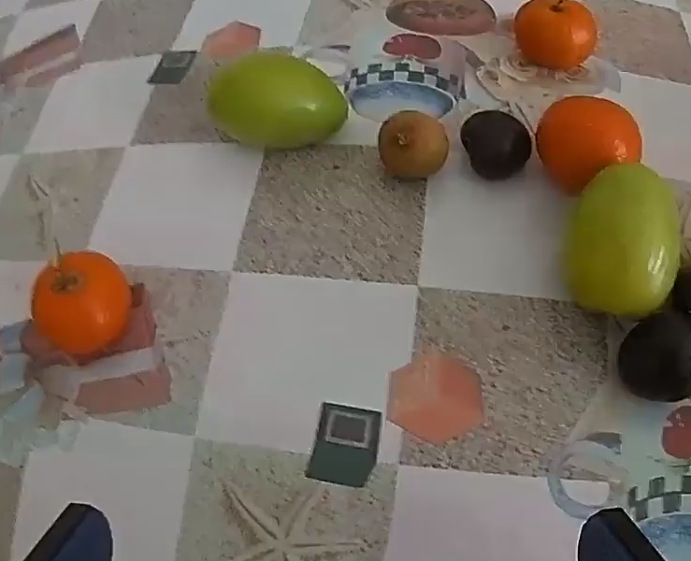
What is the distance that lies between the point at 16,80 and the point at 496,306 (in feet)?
0.953

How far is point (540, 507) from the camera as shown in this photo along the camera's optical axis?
0.156 metres

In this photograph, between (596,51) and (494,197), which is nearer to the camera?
(494,197)

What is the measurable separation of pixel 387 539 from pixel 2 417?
0.151m

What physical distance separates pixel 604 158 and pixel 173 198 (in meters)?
0.165

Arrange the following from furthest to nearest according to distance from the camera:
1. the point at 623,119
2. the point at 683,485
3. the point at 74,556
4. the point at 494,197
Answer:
the point at 494,197
the point at 623,119
the point at 683,485
the point at 74,556

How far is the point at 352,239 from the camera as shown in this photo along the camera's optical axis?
20.6cm

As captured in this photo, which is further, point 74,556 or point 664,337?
point 664,337

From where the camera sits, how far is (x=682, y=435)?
16.0cm

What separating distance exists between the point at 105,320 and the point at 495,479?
0.136 meters

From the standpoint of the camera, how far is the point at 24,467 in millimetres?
179

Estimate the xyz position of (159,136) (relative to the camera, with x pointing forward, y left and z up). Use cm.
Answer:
(24.3, 8.3, 6.6)

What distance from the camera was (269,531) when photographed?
0.531 ft

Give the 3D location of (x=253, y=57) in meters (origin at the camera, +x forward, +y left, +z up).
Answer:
(0.212, 0.035, 0.088)

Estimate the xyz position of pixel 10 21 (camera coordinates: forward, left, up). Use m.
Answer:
(0.311, 0.222, 0.181)

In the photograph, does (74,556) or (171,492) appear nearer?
(74,556)

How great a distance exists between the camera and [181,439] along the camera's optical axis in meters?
0.178

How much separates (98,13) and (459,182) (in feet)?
0.796

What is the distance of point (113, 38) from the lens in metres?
0.284

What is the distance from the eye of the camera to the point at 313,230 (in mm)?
210

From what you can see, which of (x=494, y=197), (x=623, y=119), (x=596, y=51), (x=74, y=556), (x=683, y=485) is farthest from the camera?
(x=596, y=51)

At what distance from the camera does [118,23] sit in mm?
290
